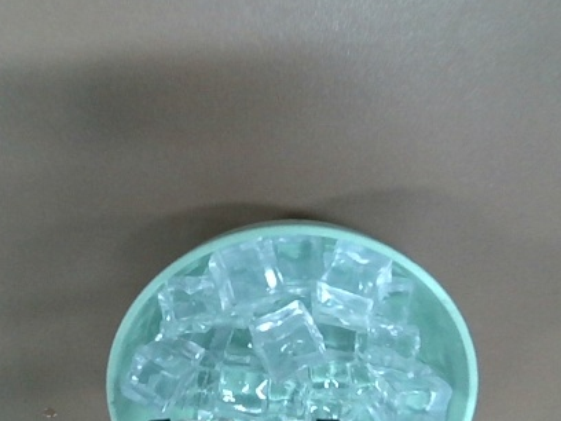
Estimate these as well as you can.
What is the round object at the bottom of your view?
It is a pale green bowl holding clear cubes.
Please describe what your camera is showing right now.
A pale green bowl filled with clear, ice-like cubes sits on a plain brownish-grey surface.
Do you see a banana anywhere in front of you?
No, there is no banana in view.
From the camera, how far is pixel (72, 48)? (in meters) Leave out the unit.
0.207
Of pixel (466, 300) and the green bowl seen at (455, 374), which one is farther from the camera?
pixel (466, 300)
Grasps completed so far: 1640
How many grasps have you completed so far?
I have completed 1640 grasps so far.
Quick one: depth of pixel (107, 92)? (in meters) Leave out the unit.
0.211
